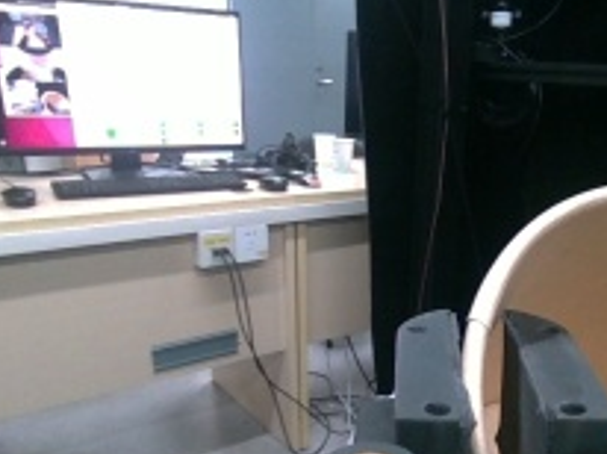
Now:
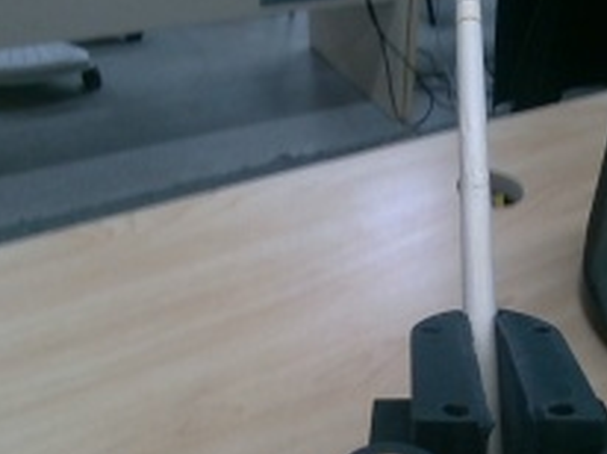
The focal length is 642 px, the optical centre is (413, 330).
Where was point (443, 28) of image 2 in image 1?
[339, 350]
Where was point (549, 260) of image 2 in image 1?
out of view
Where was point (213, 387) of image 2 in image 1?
out of view
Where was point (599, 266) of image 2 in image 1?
out of view
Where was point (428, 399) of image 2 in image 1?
on the gripper
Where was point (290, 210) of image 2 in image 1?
out of view
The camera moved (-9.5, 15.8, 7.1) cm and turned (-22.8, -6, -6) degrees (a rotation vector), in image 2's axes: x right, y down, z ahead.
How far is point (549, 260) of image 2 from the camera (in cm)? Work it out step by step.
In image 1: out of view, so can't triangulate
Estimated depth ≈ 41.6 cm
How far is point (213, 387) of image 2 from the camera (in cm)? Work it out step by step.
In image 1: out of view, so can't triangulate
Estimated depth ≈ 32.2 cm
